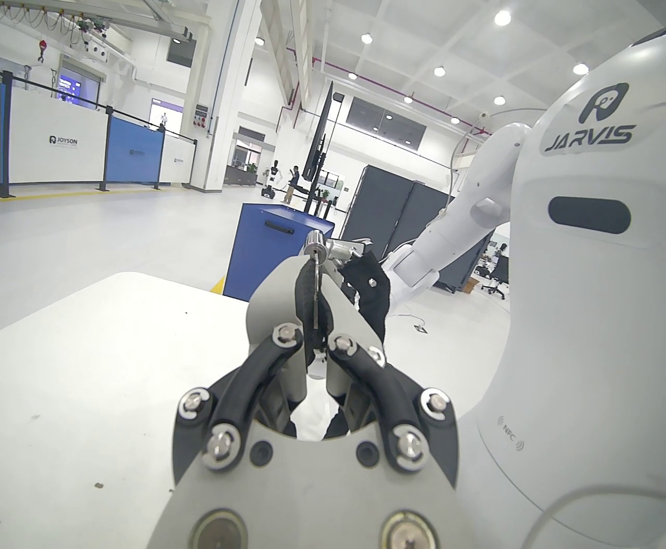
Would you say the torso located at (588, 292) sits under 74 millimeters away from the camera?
No.
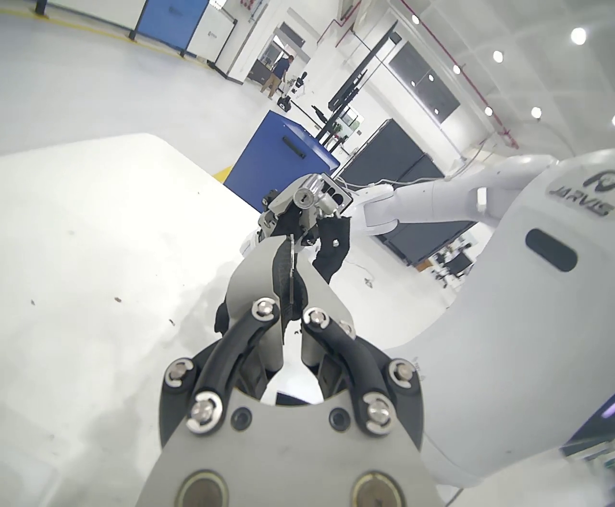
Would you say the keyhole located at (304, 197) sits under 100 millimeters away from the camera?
No.
